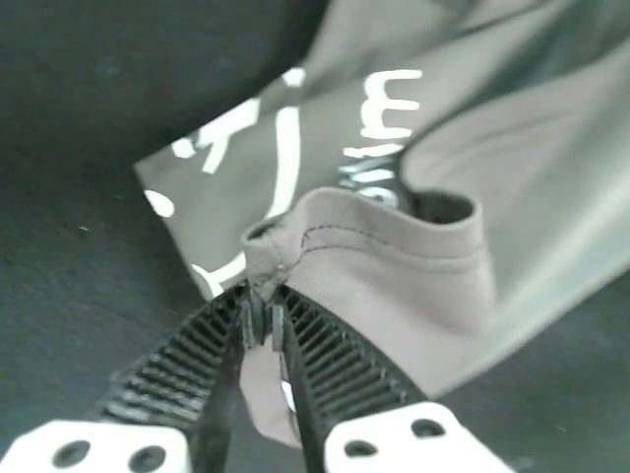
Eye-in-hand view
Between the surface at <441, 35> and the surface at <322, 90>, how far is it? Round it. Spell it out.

five centimetres

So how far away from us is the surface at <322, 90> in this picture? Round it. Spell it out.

sixteen centimetres

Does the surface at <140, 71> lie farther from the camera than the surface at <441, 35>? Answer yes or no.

yes

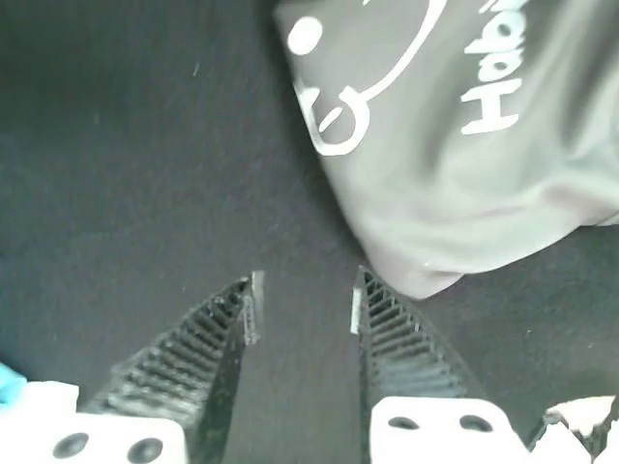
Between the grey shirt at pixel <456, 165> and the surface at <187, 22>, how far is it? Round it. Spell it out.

fifteen centimetres

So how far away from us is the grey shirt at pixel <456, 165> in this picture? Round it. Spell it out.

twenty-two centimetres

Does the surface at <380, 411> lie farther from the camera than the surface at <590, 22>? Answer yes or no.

no

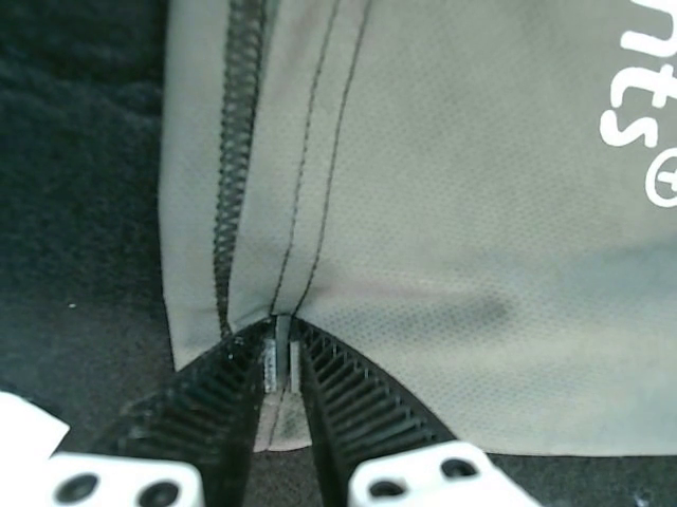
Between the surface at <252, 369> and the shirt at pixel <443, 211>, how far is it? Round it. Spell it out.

seven centimetres

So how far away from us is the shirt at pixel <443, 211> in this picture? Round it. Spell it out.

fourteen centimetres

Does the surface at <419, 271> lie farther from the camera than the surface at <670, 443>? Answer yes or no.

no

